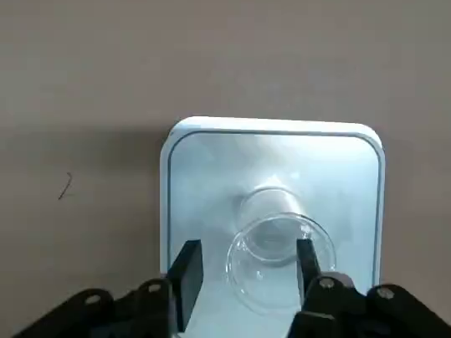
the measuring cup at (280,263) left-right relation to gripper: right
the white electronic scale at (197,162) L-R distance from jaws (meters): left by 0.036
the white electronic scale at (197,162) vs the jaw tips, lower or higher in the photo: higher
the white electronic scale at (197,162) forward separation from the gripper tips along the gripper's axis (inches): 1.9
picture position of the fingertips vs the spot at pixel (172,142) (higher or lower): lower
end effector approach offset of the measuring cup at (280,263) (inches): 1.8
